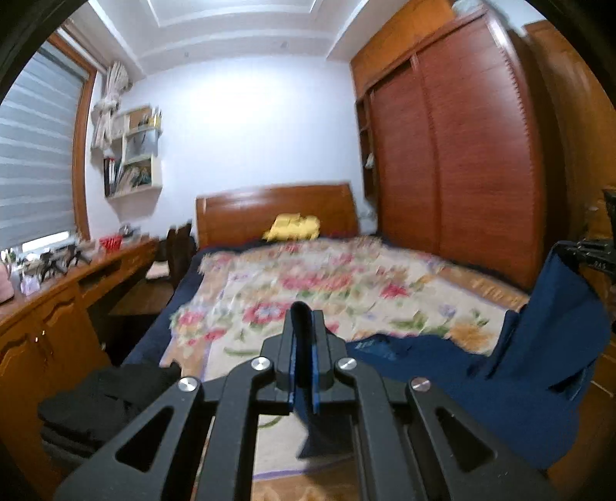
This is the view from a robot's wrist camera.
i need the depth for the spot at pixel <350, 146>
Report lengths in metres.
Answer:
Somewhere near 2.24 m.
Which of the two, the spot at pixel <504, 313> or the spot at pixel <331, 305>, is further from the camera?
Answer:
The spot at pixel <331, 305> is more distant.
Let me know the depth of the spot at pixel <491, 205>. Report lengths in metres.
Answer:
0.88 m or so.
